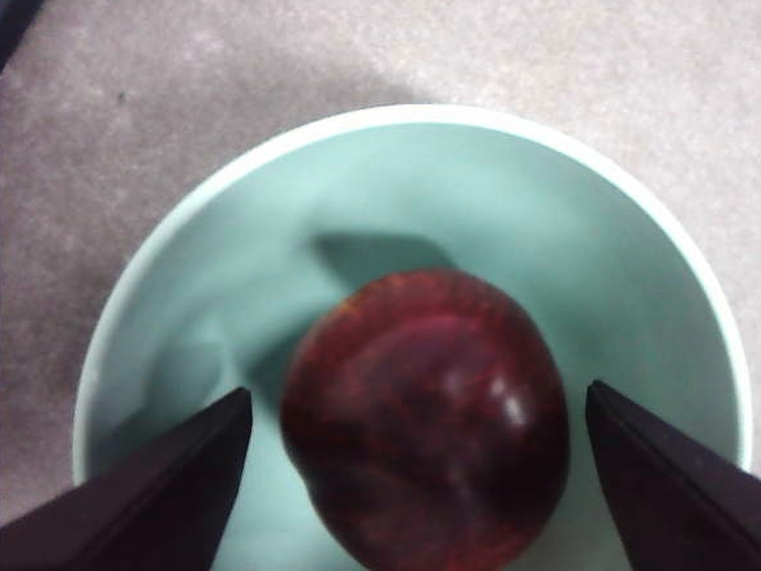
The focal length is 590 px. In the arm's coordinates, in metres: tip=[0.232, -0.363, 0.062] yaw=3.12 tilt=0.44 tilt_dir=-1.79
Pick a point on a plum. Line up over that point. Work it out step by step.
Plum: at (425, 423)
Going straight down, the gripper lands at: (426, 401)
Gap right in the image ~ -0.002 m
Gap up in the image ~ 0.000 m
Image right, in the arm's axes = (cos(yaw), sin(yaw)) = (cos(3.12), sin(3.12)) = (-1.000, 0.022)
Image up, in the arm's axes = (-sin(yaw), cos(yaw)) = (-0.022, -1.000)
Move = gap right * image right + gap up * image up = -0.002 * (-1.000, 0.022) + 0.000 * (-0.022, -1.000) = (0.002, 0.000) m
Target = tip + move = (0.232, -0.363) + (0.002, 0.000) = (0.234, -0.363) m
Distance to move = sqrt(0.002**2 + 0.000**2) = 0.002 m
Lined up before moving (within 0.02 m)? 0.002 < 0.02, so yes
